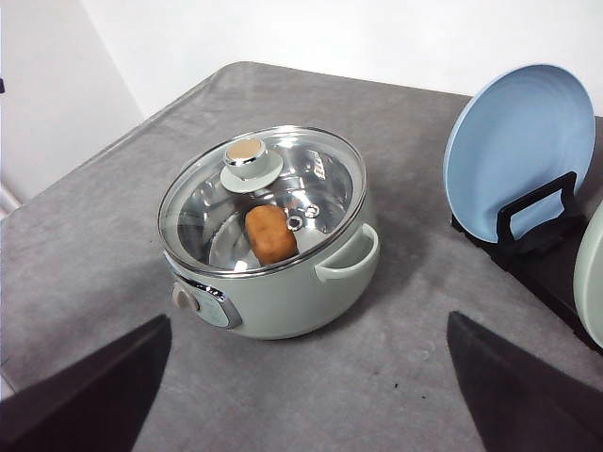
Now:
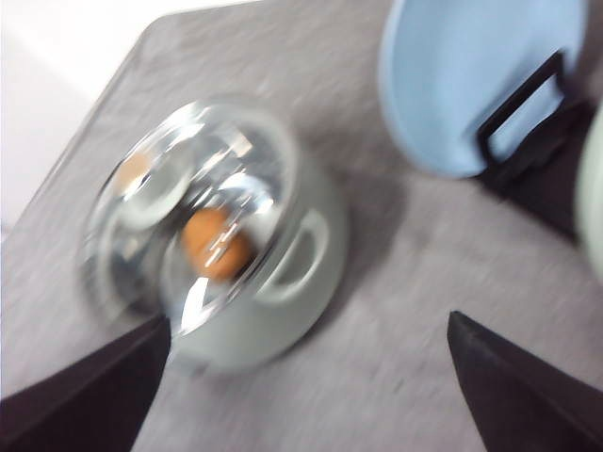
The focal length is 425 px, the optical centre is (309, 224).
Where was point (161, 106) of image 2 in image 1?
[227, 127]
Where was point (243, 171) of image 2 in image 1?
[306, 191]
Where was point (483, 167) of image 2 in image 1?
[499, 238]
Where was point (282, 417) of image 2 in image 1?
[285, 391]
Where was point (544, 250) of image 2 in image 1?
[532, 313]
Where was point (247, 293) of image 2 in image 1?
[309, 264]
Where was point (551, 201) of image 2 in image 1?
[544, 278]
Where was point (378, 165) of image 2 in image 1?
[409, 219]
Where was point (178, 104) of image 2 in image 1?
[243, 130]
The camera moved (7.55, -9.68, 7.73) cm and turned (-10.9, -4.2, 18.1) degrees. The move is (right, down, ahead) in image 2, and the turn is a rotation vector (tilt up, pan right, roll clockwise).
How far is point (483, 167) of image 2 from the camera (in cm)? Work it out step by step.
Same point in image 1: (499, 238)
Lens distortion: small
With the camera's turn undone = (499, 238) rotated by (10.9, 4.2, -18.1) degrees = (524, 88)
Disparity in y = 88 - 167 = -79 px
Pixels from centre = 88 - 224 = -136 px
Depth = (focal length · move down - pixels from centre · move ahead) / disparity = (425 · (-9.68) - (-136) · 7.73) / (-79) = (-4114 - (-1051.28)) / (-79) = -3062.72 / (-79) = 38.8 cm
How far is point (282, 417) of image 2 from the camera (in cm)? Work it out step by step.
Same point in image 1: (285, 391)
Lens distortion: small
With the camera's turn undone = (285, 391) rotated by (10.9, 4.2, -18.1) degrees = (354, 299)
Disparity in y = 299 - 417 = -118 px
Pixels from centre = 299 - 224 = 75 px
Depth = (focal length · move down - pixels from centre · move ahead) / disparity = (425 · (-9.68) - 75 · 7.73) / (-118) = (-4114 - 579.75) / (-118) = -4693.75 / (-118) = 39.8 cm
